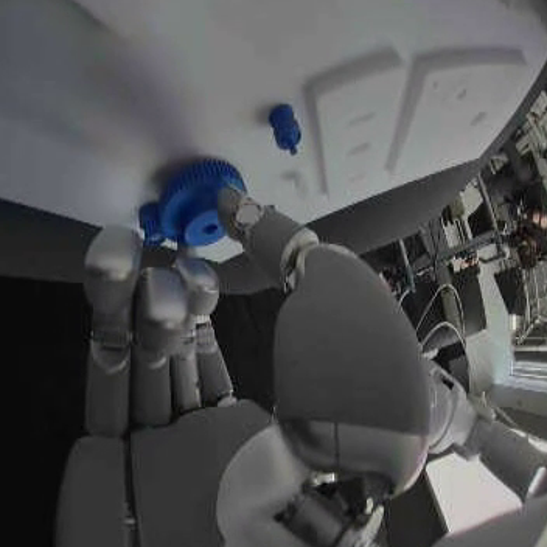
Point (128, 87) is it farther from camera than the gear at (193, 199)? no
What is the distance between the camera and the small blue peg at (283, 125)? 0.096 meters
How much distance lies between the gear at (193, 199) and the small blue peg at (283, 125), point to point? 0.061 meters
